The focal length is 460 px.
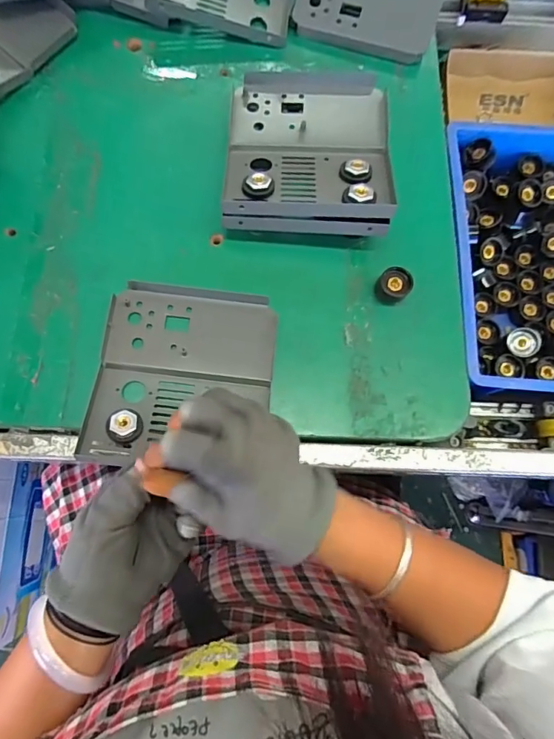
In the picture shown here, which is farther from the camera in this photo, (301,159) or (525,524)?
(525,524)

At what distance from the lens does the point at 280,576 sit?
1.347 ft

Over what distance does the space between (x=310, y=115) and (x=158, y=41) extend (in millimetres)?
209

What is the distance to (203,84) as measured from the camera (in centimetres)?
51.1

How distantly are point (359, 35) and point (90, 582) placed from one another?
0.604 m

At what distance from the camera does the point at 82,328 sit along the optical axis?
0.423 meters

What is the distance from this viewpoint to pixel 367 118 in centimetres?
48.6

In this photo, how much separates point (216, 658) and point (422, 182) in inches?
18.70

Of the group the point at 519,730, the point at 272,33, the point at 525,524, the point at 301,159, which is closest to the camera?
the point at 519,730

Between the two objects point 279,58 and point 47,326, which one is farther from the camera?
point 279,58

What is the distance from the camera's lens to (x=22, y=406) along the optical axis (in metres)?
0.400

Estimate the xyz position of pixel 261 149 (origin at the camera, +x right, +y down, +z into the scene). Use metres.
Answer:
(-0.019, -0.223, 0.471)

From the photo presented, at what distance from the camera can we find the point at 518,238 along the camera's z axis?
0.572m

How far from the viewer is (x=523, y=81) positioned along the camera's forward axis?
63.4cm

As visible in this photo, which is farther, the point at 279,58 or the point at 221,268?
the point at 279,58

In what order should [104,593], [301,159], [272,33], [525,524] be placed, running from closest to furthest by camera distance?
[104,593] < [301,159] < [272,33] < [525,524]

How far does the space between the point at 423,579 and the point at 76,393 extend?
1.035ft

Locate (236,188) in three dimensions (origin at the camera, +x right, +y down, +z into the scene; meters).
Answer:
(-0.041, -0.174, 0.442)

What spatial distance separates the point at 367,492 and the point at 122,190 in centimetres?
47.6

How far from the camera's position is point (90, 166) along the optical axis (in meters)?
0.473

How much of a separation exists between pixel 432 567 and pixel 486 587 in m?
0.033

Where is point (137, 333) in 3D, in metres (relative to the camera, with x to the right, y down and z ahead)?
(-0.133, -0.034, 0.426)

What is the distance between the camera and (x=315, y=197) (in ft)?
1.446
